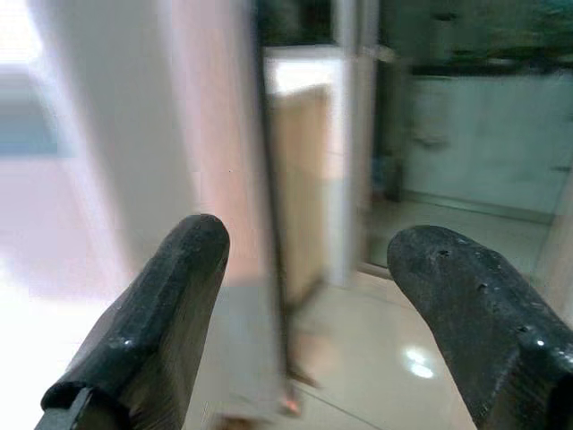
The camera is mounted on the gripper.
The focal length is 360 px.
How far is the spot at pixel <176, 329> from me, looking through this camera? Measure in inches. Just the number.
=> 2.6
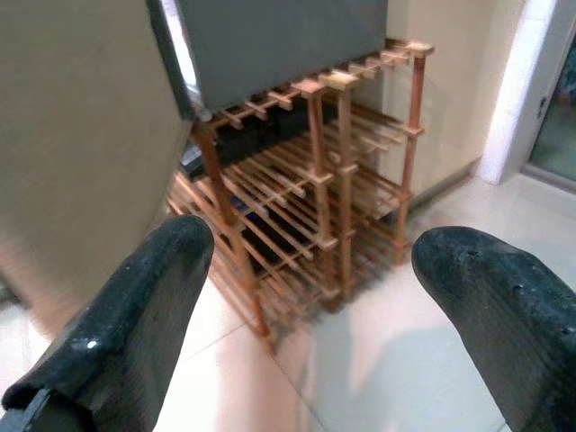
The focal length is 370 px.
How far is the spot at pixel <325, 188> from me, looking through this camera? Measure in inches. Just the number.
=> 28.1
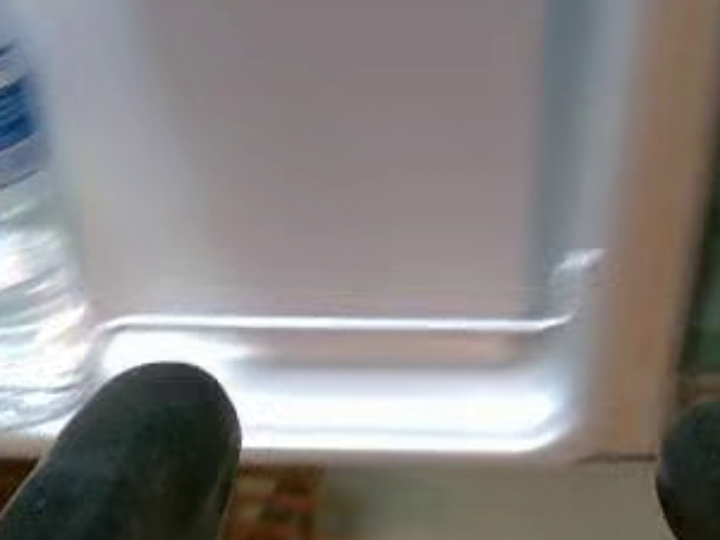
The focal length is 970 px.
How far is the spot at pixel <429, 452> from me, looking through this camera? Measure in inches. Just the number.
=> 13.7
